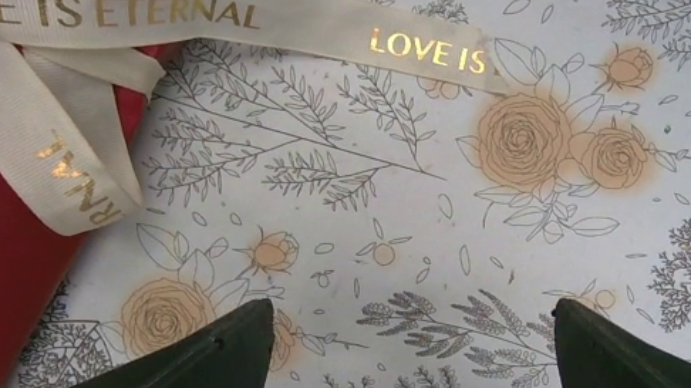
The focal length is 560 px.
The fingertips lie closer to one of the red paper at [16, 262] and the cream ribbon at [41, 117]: the cream ribbon.
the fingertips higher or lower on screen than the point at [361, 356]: Higher.
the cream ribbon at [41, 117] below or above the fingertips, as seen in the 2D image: Above.
